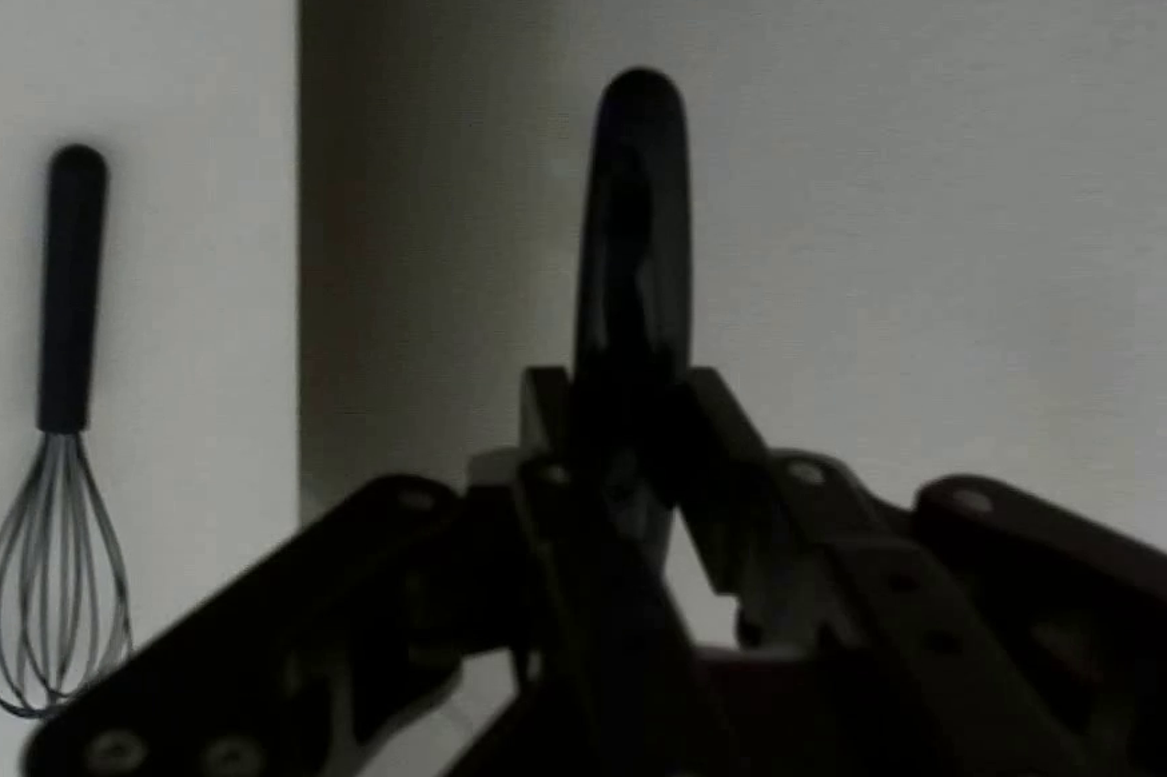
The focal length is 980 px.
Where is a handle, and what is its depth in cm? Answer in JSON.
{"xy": [80, 167], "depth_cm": 41.2}
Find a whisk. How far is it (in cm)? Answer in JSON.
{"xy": [51, 604], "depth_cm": 47.2}
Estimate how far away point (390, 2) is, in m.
0.756
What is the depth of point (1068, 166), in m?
0.401
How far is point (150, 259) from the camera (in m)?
0.455
